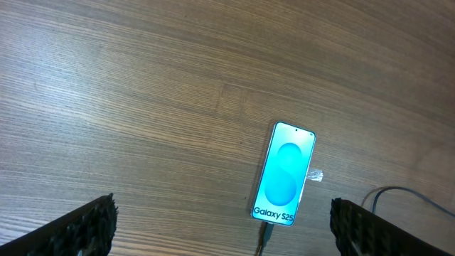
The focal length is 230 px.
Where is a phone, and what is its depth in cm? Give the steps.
Pixel: (291, 146)
Opposite edges: (271, 222), (297, 126)
Size in the image = √((297 − 271)² + (222 − 126)²) = 99 px
Physical size ≈ 14.6 cm
Depth = focal length × physical size / size in the image = 230 × 14.6 / 99 = 33.9 cm
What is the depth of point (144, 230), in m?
0.301
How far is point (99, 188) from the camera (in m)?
0.288
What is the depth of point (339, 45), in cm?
37.9
